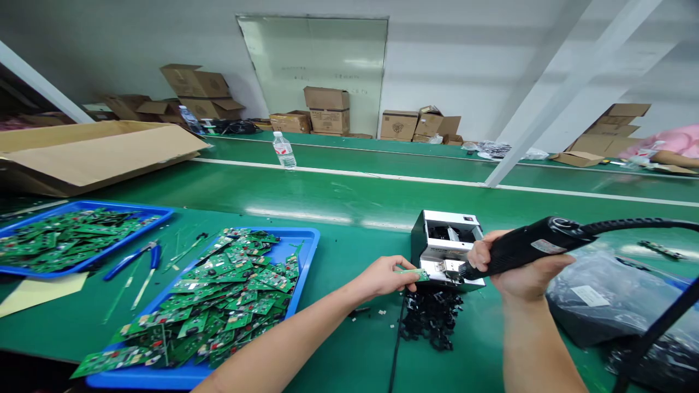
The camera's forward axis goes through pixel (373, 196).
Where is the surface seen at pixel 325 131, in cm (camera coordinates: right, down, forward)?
(-74.1, -133.1, 266.0)

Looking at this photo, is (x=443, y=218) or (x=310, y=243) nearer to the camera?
(x=443, y=218)

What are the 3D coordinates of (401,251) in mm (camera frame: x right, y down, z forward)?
(80, 202, 469)

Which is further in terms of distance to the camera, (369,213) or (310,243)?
(369,213)

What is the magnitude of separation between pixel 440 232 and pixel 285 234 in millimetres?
431

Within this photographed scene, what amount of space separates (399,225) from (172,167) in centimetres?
120.7

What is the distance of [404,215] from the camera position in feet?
2.024

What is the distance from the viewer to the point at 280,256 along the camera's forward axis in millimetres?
434

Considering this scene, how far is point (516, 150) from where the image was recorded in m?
0.688

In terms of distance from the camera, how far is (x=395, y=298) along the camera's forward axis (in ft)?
1.223

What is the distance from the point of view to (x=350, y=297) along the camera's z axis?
0.261 m

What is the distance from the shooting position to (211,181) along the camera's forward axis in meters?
0.763

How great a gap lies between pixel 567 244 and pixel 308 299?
1.405ft

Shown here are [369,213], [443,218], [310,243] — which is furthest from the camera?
[369,213]

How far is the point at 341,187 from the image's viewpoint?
0.733 m

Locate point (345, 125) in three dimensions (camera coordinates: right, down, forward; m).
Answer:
(-0.434, -1.479, 2.699)

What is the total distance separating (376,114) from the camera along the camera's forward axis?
2904mm

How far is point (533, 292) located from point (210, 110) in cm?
416.3

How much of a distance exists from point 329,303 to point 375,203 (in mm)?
446

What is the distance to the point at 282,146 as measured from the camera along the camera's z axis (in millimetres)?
782

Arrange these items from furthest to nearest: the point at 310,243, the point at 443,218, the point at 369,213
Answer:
the point at 369,213 > the point at 310,243 > the point at 443,218

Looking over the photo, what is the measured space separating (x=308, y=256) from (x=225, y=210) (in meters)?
0.417
